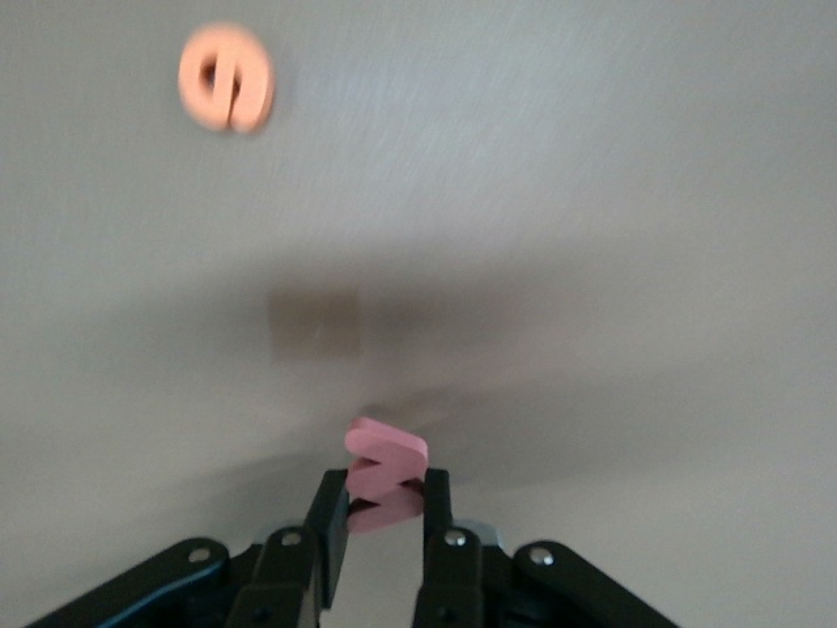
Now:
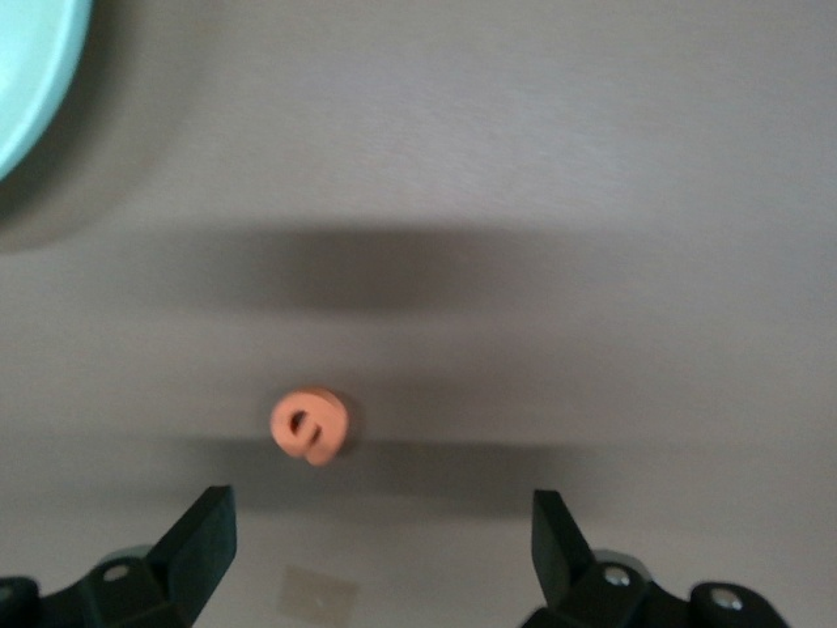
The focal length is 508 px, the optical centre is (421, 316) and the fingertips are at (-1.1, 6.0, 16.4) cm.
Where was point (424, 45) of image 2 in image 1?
out of view
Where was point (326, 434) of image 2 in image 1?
[250, 78]
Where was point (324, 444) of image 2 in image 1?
[250, 93]
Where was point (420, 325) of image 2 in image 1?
out of view
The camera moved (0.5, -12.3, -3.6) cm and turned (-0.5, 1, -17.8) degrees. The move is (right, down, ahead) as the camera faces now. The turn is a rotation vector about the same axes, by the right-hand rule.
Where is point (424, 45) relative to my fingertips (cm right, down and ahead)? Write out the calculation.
Same point in image 1: out of view, so can't triangulate
Depth: about 16.2 cm
Right of the camera = (x - centre x) * depth / focal length = (424 - 421) * 16.2 / 508 = 0.1 cm
Down from the camera = (y - centre y) * depth / focal length = (45 - 316) * 16.2 / 508 = -8.6 cm
From the fingertips = (right, down, depth) - fingertips = (0.1, -8.6, 16.2) - (-1.1, 6.0, 16.4) = (1.2, -14.6, -0.2) cm
Between the fingers? no
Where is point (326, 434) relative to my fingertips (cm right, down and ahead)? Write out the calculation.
Same point in image 1: (250, 78)
Lens distortion: small
Corrected for the turn = (250, 78) rotated by (0.5, -1, 17.8) degrees = (322, 29)
Parallax in y = 29 - 434 = -405 px
Pixels from centre = 29 - 316 = -287 px
Depth = (focal length * move down - pixels from centre * move ahead) / parallax = (508 * (-12.3) - (-287) * (-3.6)) / (-405) = (-6248.4 - 1033.2) / (-405) = -7281.6 / (-405) = 18.0 cm
Right of the camera = (x - centre x) * depth / focal length = (326 - 421) * 18.0 / 508 = -3.4 cm
Down from the camera = (y - centre y) * depth / focal length = (434 - 316) * 18.0 / 508 = 4.2 cm
From the fingertips = (right, down, depth) - fingertips = (-3.4, 4.2, 18.0) - (-1.1, 6.0, 16.4) = (-2.3, -1.8, 1.6) cm
Between the fingers? no
